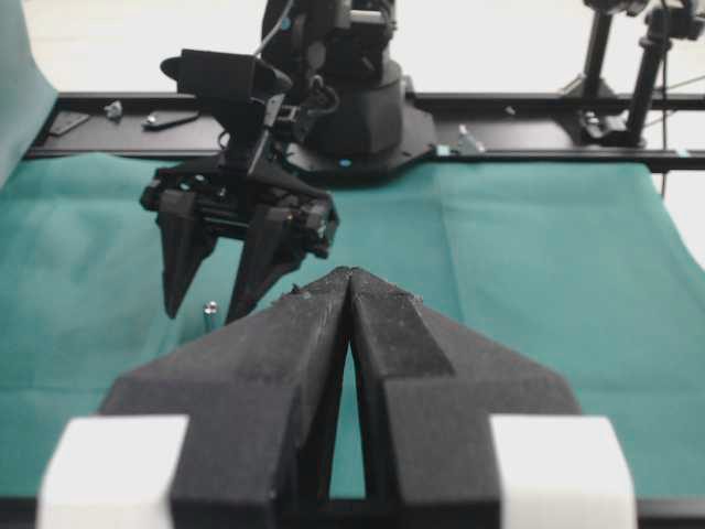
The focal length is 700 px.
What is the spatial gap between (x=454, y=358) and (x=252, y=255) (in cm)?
35.1

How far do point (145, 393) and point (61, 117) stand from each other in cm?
79.1

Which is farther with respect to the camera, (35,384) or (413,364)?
(35,384)

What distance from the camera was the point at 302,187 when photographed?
17.31 inches

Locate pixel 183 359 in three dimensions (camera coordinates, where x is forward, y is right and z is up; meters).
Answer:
(0.068, -0.015, -0.010)

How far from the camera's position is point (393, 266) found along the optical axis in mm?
565

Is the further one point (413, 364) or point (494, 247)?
point (494, 247)

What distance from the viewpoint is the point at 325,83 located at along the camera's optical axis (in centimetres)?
65.6

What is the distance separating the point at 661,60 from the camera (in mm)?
715

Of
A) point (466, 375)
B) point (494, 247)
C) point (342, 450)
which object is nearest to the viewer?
point (466, 375)

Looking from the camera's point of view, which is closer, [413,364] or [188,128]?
[413,364]

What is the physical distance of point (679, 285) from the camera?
0.554 metres

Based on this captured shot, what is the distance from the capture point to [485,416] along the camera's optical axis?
57 millimetres

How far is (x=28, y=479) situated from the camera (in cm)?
40.7

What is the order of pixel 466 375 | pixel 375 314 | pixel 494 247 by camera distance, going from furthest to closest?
pixel 494 247, pixel 375 314, pixel 466 375

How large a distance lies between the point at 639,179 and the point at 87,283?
510 millimetres

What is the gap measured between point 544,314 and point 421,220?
5.73 inches

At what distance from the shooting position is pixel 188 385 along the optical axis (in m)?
0.061

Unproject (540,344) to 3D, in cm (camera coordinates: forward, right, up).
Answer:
(49.9, 14.3, -6.0)

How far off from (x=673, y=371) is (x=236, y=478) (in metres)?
0.499

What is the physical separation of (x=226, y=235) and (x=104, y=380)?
5.06 inches

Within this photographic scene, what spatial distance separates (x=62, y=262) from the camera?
0.565 metres

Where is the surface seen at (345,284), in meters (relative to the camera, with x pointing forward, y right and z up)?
(0.112, 0.001, -0.004)
